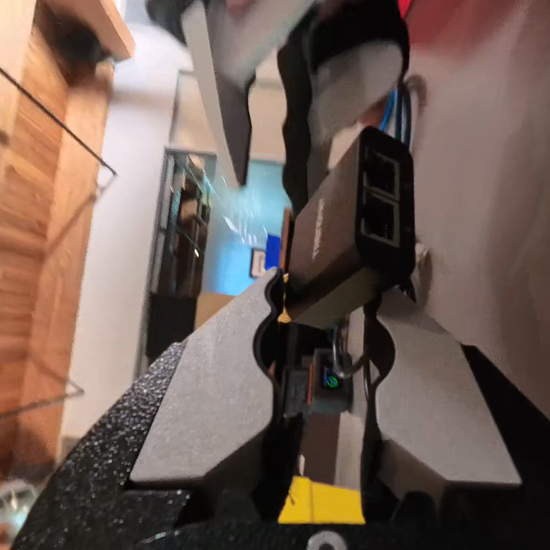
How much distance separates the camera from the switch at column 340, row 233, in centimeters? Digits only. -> 10.1
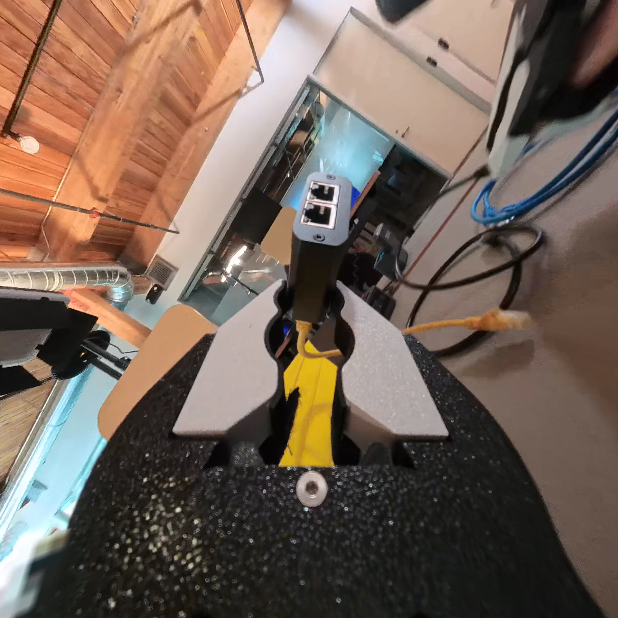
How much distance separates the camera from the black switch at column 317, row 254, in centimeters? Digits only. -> 10.1
